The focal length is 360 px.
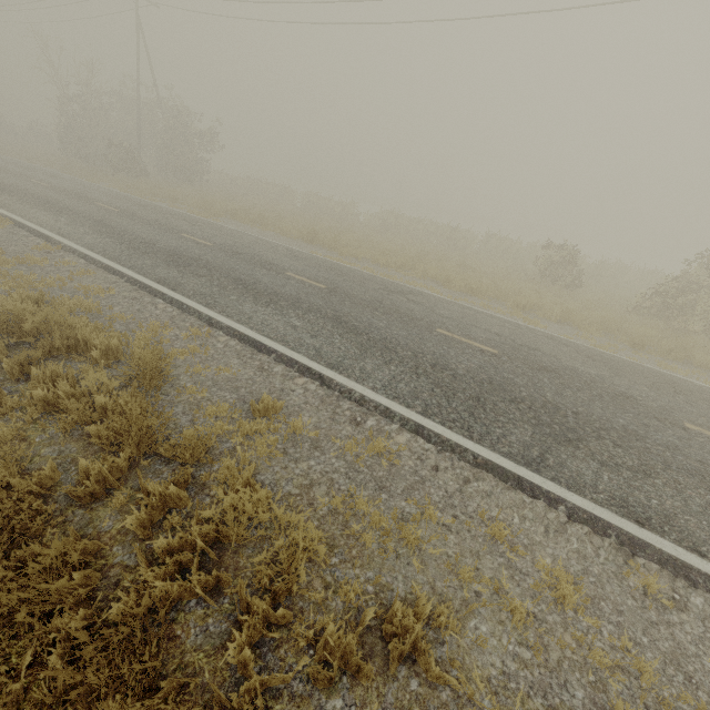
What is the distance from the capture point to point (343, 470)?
14.4 ft

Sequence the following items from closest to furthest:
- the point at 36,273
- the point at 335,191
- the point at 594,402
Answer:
1. the point at 594,402
2. the point at 36,273
3. the point at 335,191

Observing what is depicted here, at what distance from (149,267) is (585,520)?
10.4m

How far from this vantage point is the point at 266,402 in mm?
4957

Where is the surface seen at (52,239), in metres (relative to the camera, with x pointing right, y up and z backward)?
(-8.70, 3.34, -10.22)

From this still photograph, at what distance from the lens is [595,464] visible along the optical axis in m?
5.06

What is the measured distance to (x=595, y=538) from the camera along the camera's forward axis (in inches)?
161

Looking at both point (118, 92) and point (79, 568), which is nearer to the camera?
point (79, 568)

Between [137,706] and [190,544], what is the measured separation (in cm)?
119

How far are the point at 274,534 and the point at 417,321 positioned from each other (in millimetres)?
6556

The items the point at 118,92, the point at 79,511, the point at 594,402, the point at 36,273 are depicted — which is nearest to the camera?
the point at 79,511

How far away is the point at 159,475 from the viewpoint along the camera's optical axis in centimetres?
385

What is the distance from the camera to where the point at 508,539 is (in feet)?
12.8

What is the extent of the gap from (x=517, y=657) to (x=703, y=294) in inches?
680

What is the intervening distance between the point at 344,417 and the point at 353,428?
266 millimetres

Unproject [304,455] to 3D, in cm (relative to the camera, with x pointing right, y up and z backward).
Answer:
(-64, -127, -450)

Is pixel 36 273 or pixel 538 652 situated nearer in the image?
pixel 538 652

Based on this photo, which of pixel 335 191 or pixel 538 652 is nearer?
pixel 538 652

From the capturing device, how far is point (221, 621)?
2.78m

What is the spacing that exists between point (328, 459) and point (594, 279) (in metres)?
23.2

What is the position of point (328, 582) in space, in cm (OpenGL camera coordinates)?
(-23, -203, -315)
